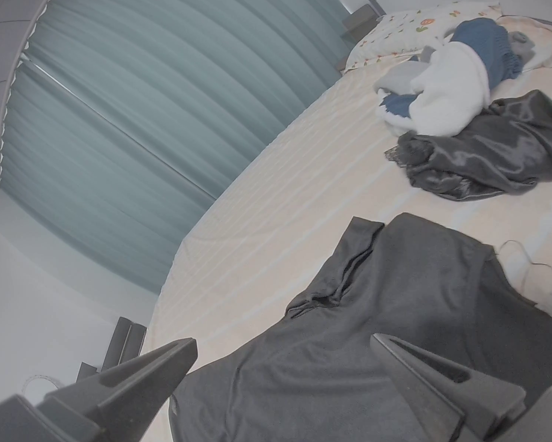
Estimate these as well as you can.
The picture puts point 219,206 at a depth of 1.04 meters.
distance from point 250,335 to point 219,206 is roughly 0.85 meters
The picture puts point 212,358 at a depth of 0.31 meters.
